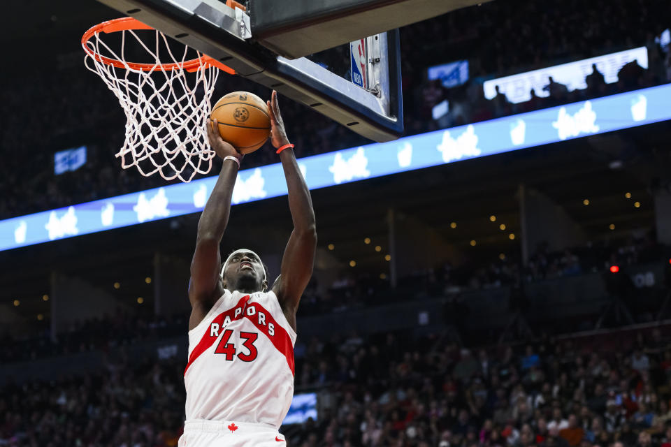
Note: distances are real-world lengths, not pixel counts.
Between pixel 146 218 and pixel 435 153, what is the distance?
5.88 metres

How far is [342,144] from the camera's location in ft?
56.4

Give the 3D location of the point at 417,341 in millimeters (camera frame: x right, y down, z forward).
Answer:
(1541, 2210, 17547)

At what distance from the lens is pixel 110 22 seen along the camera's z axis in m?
5.17

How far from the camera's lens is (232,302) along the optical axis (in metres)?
3.65

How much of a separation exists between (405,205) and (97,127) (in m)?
7.82

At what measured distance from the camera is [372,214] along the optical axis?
71.2 ft

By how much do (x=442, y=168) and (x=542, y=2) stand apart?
454 cm

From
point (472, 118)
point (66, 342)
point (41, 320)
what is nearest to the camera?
point (472, 118)

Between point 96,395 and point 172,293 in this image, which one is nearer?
point 96,395

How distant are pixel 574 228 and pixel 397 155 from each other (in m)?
6.46

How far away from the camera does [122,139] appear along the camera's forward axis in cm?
2183

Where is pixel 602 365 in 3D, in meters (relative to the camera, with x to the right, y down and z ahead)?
(3.73, 1.98, 13.03)

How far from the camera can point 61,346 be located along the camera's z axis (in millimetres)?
22516

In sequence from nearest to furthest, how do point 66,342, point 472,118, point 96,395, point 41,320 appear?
point 472,118 → point 96,395 → point 66,342 → point 41,320

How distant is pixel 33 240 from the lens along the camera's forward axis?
19156 mm

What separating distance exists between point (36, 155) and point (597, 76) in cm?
1412

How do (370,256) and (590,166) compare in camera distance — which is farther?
(370,256)

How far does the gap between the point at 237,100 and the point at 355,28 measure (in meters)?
0.69

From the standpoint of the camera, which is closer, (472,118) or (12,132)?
(472,118)

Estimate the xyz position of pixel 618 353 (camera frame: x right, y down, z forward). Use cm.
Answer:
(425, 195, 1403)

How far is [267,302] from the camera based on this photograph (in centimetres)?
370

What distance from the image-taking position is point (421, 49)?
20.3 meters
